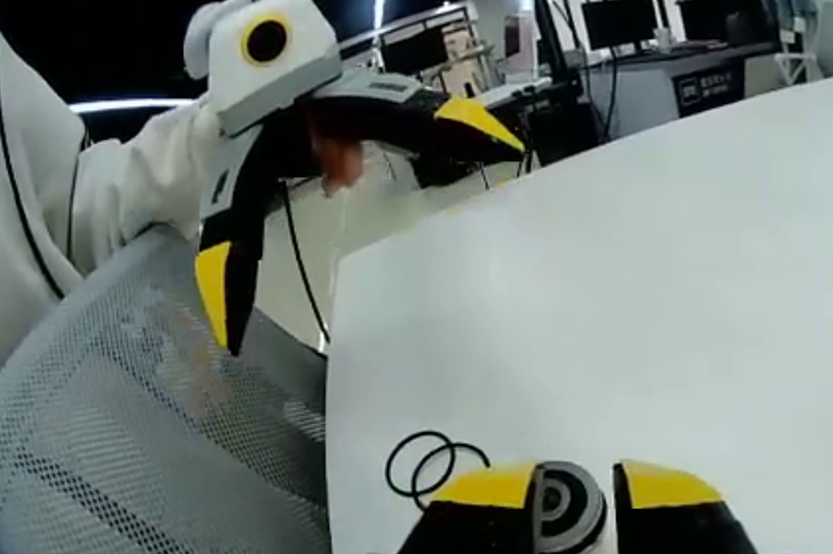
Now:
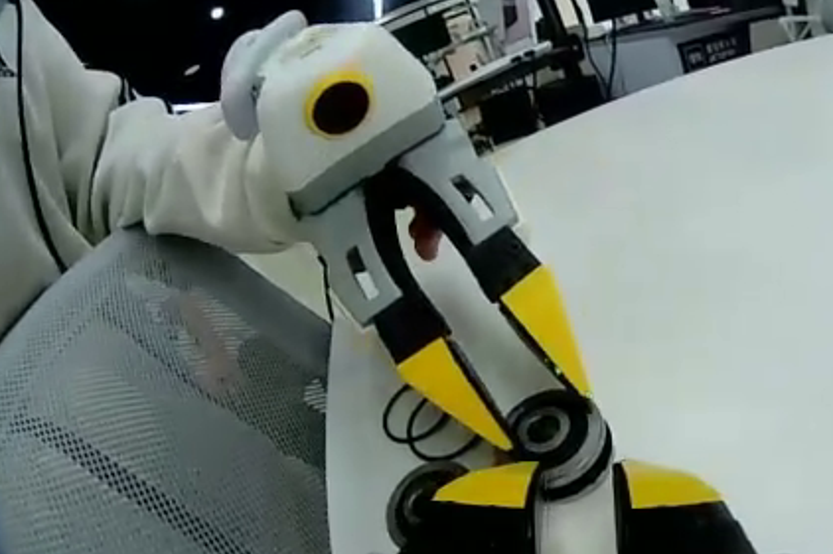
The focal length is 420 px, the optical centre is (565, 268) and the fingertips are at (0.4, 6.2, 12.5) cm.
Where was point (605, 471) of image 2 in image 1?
[603, 527]
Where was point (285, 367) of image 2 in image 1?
[281, 404]
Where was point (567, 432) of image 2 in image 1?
[568, 503]
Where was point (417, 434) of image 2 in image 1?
[422, 488]
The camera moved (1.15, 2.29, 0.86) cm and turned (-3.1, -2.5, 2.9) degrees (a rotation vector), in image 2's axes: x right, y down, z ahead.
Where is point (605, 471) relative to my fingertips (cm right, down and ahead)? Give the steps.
Same point in image 1: (603, 527)
Lens distortion: too large to triangulate
Estimated depth ≈ 13.7 cm
Right of the camera ≈ 1.4 cm
Down from the camera ≈ 7.3 cm
Offset = (right, down, depth) − fingertips = (1.4, 7.3, 13.7) − (0.4, 6.2, 12.5) = (1.0, 1.1, 1.2) cm
Between the fingers? maybe
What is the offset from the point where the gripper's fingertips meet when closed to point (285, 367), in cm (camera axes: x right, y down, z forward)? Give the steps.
Same point in image 1: (281, 404)
Lens distortion: too large to triangulate
Estimated depth ≈ 25.6 cm
Right of the camera ≈ -20.9 cm
Down from the camera ≈ 7.4 cm
Offset = (right, down, depth) − fingertips = (-20.9, 7.4, 25.6) − (0.4, 6.2, 12.5) = (-21.3, 1.2, 13.1) cm
Between the fingers? no
